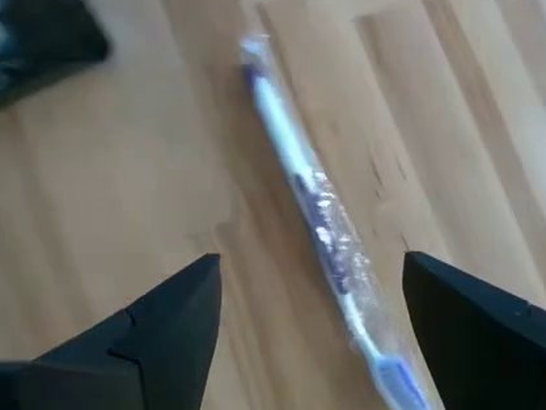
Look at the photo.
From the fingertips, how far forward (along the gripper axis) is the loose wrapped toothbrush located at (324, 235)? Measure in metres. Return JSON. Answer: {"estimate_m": 0.089}
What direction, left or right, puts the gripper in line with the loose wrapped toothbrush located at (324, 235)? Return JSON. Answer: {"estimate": "right"}
